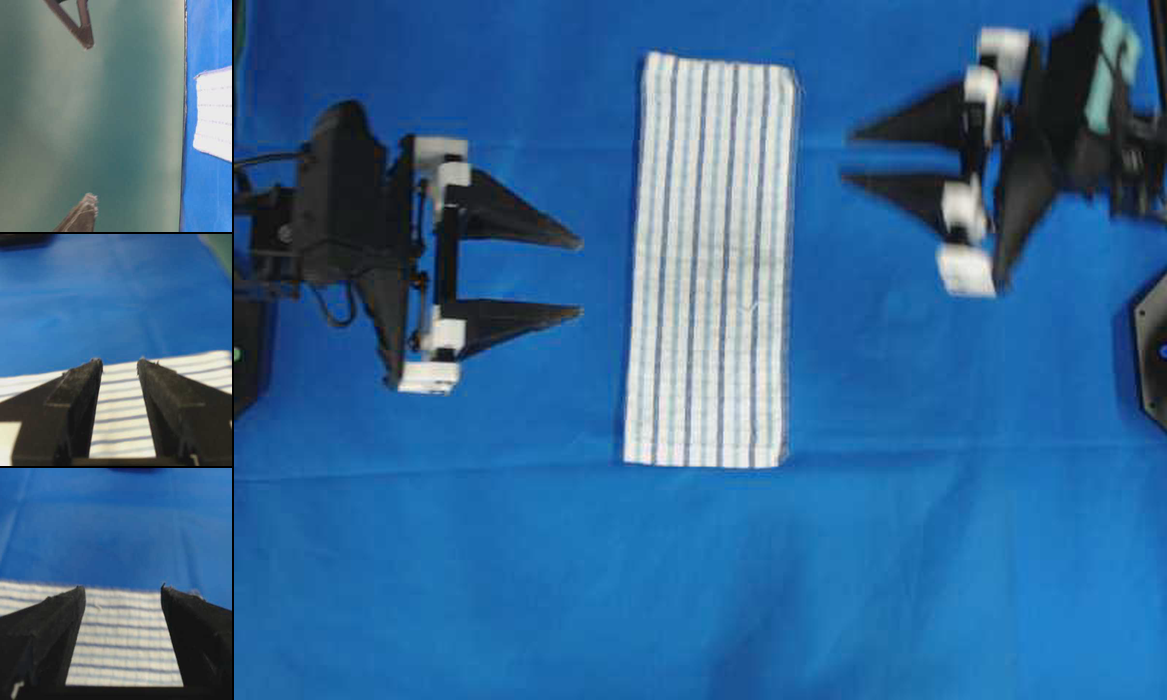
depth of the spot at 70,527
[1] 494 mm [2] 296 mm [3] 823 mm
[1] 494 mm
Distance, the towel @ 123,637 to the spot at 205,563?
[1] 721 mm [2] 171 mm [3] 351 mm
[2] 171 mm
Please report the distance between the lens and the spot at 142,618.
[1] 387 mm [2] 250 mm [3] 597 mm
[1] 387 mm
Tell me the distance from the viewpoint to the blue sheet @ 118,526.
[1] 142 mm [2] 327 mm [3] 497 mm [4] 216 mm
[3] 497 mm
Do you think the towel @ 123,637 or the spot at 25,536 is closer to the camera?
[1] the towel @ 123,637 [2] the spot at 25,536
[1] the towel @ 123,637
